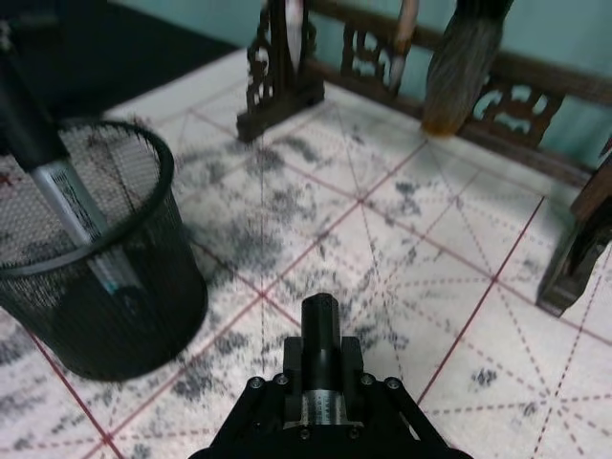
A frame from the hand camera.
Question: Let me know whether the surface at (348, 297) is farther from the camera than 300 millimetres.
Answer: no

Question: The surface at (201, 108) is how far from the camera? Roughly is fine. Don't use digits.
Answer: three hundred fifty-five millimetres

Question: If I'm looking through this camera, how far away is the surface at (456, 406)? Roughly is fine. Don't use digits.
Answer: one hundred seventy-nine millimetres

